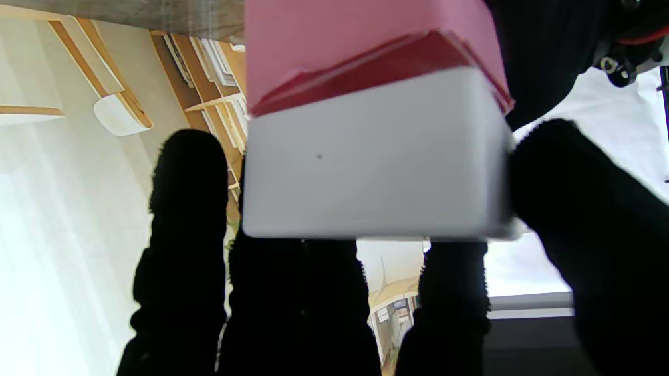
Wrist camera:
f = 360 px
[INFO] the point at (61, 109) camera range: 35.5 cm
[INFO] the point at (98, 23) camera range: 41.8 cm
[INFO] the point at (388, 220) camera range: 7.0 cm
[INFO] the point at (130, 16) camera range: 42.2 cm
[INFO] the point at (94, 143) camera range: 36.5 cm
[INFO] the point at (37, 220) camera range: 30.9 cm
